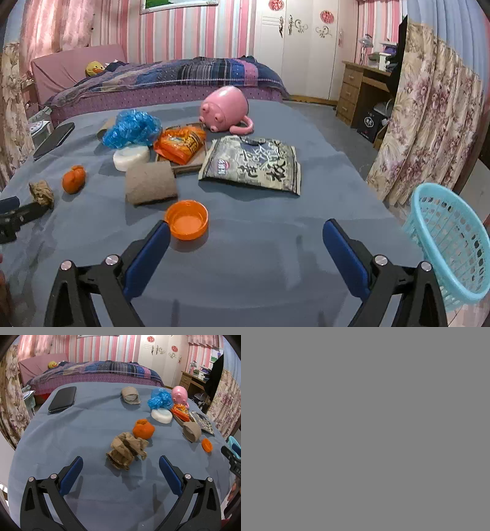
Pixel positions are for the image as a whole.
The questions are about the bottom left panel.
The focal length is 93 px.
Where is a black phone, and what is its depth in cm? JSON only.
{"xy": [63, 399], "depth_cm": 23.3}
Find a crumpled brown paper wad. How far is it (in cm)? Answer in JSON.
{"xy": [127, 450], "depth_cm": 12.0}
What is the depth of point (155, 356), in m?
1.730
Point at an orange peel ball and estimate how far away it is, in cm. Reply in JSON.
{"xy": [143, 429], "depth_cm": 16.0}
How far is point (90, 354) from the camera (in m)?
2.032
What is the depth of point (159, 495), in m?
0.098
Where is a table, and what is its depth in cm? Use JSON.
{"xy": [60, 440], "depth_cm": 14.6}
